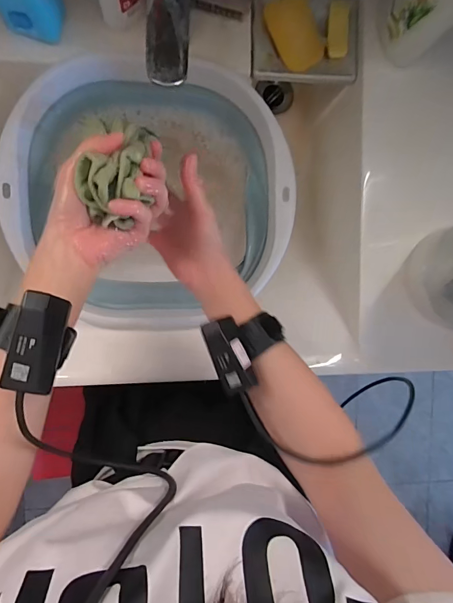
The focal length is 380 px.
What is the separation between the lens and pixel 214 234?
15.27 inches

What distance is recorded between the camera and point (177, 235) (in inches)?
16.20

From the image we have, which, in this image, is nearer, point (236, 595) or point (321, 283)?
point (236, 595)

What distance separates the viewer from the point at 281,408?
14.27 inches

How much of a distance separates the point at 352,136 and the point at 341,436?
39.6 centimetres

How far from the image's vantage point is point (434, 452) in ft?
4.37

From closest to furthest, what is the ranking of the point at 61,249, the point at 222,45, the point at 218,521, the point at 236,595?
1. the point at 236,595
2. the point at 218,521
3. the point at 61,249
4. the point at 222,45

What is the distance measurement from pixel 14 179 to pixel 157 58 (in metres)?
0.22

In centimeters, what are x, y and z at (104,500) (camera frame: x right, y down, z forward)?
(-8.4, 13.6, 25.3)

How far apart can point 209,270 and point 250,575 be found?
267 mm

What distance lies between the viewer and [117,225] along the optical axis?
32.3 centimetres

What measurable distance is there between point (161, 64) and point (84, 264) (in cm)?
21.9

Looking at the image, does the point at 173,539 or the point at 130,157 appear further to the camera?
the point at 130,157

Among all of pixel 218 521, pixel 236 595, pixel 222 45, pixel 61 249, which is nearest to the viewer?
pixel 236 595

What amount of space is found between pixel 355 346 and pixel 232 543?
36.9cm

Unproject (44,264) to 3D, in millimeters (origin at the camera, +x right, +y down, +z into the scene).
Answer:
(-145, -29, 302)

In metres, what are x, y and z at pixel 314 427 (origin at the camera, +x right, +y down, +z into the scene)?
(0.078, 0.114, 0.342)

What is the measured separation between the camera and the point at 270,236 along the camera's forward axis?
518mm

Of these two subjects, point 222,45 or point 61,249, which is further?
point 222,45

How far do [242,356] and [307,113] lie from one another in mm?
495

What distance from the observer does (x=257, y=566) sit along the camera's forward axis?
191 millimetres

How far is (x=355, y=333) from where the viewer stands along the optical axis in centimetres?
52.2

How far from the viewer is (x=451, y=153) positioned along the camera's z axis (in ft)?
1.84
